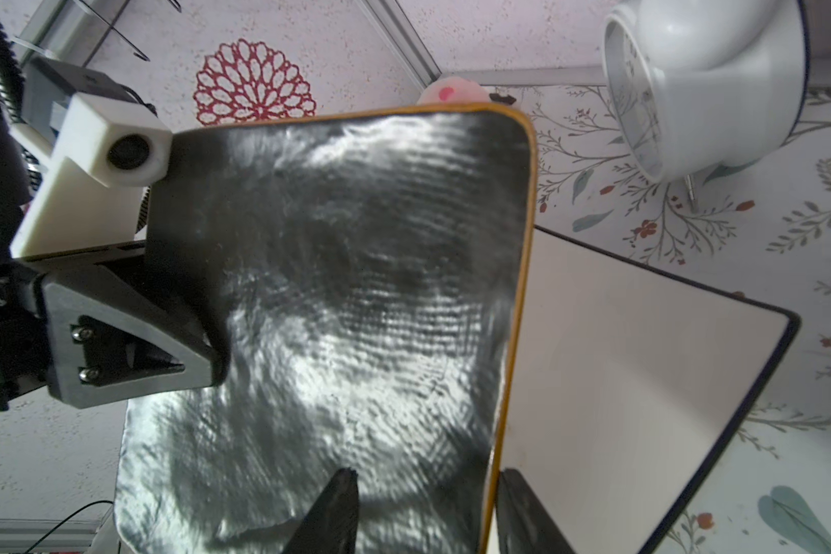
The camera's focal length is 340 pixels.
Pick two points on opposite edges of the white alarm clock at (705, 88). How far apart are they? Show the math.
True size ≈ 11.6 cm
Endpoints: (609, 88), (804, 88)
Size in pixels = 804 - 609 = 195 px
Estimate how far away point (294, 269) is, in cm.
13.7
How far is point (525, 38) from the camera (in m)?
0.413
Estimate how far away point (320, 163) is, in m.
0.125
